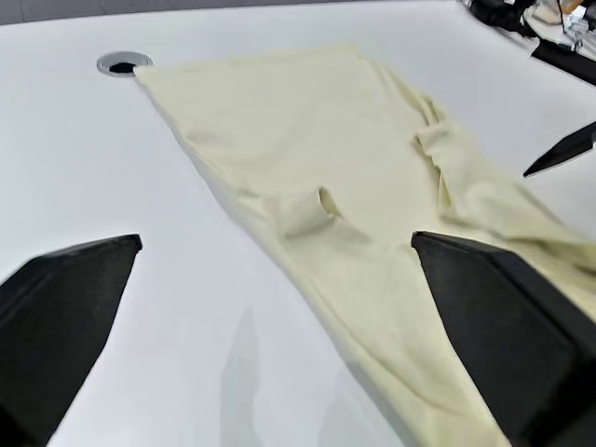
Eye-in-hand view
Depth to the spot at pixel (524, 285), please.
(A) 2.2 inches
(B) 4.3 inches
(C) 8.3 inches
(A)
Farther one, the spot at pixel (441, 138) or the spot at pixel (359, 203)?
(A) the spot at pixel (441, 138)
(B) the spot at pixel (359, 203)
(A)
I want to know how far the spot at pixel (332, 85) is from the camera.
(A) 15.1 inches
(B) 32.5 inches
(A)
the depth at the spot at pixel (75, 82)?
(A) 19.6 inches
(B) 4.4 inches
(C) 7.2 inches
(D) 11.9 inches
(D)
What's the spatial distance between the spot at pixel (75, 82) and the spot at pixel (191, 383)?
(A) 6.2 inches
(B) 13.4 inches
(B)
